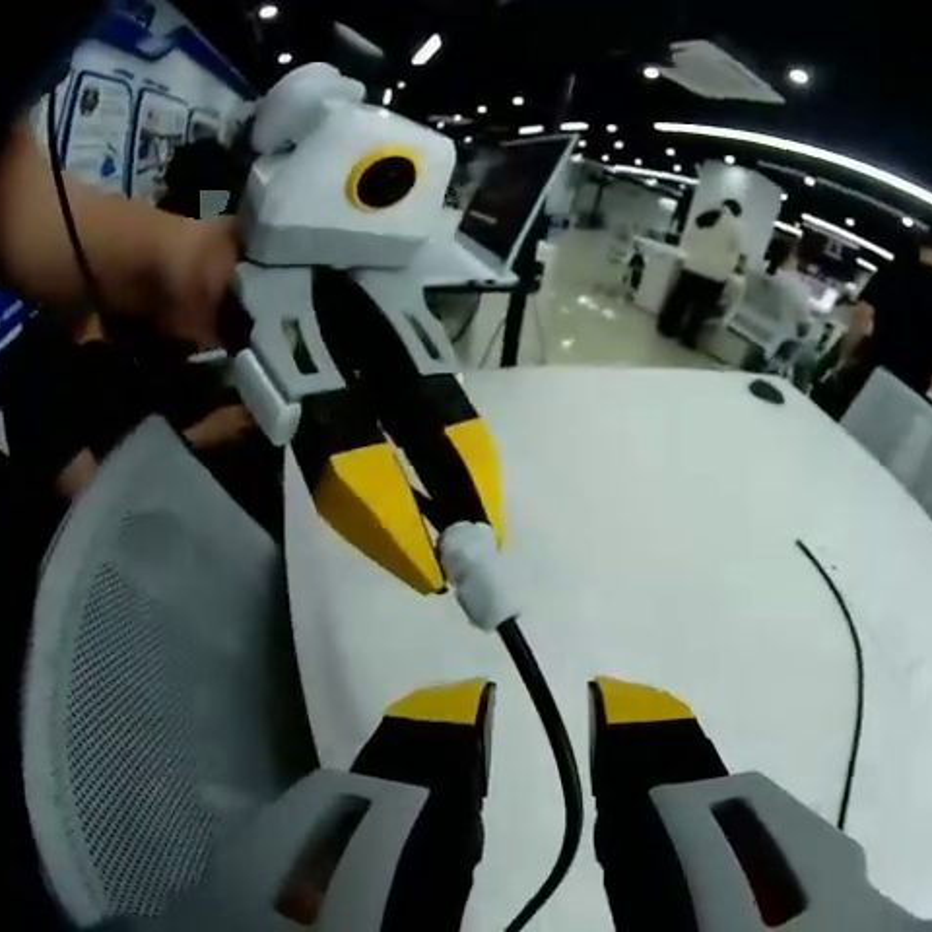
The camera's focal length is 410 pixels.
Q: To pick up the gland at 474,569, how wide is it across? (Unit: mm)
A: 17 millimeters
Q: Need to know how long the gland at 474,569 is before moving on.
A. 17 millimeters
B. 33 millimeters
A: B.
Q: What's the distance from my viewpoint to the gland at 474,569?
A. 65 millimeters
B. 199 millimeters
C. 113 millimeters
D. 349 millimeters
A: C.
